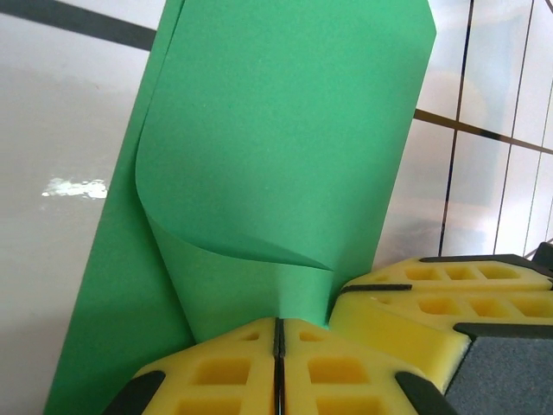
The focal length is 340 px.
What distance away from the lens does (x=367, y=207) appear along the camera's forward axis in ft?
0.398

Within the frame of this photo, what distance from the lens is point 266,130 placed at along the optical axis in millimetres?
85

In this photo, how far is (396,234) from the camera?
139 millimetres

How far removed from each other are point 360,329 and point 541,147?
0.978 feet

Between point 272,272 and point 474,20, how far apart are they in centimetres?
15.9

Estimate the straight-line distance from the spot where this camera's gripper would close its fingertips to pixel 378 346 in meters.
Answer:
0.028

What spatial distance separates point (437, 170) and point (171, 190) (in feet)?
0.429

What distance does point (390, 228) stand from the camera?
0.443 feet

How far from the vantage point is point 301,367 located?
0.066 m

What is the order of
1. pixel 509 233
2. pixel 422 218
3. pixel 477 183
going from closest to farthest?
1. pixel 422 218
2. pixel 477 183
3. pixel 509 233

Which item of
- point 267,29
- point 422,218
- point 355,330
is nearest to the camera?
point 267,29

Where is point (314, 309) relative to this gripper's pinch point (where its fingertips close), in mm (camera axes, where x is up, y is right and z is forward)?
(3, 11, 13)

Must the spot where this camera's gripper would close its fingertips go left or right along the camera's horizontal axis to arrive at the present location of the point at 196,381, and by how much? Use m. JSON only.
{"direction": "left", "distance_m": 0.016}

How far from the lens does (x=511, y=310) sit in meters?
0.089

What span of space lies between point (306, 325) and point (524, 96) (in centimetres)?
25.1

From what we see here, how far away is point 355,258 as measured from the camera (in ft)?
0.395

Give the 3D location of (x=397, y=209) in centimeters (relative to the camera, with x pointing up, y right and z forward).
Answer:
(0.0, 4.9, 13.6)

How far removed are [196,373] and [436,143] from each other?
137 millimetres

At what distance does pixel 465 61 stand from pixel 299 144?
11.9cm

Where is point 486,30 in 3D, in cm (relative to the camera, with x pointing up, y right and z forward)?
(9.1, 10.8, 17.2)

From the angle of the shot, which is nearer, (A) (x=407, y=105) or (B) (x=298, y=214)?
(B) (x=298, y=214)

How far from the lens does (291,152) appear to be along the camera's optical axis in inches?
3.62

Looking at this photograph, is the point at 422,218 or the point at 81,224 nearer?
the point at 81,224

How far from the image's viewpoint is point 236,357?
7.0 centimetres

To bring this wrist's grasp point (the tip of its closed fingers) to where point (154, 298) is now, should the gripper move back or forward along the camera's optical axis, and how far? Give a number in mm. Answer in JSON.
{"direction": "back", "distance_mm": 22}

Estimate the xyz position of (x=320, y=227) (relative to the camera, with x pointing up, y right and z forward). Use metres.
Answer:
(-0.006, 0.014, 0.105)

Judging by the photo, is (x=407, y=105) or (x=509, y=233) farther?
(x=509, y=233)
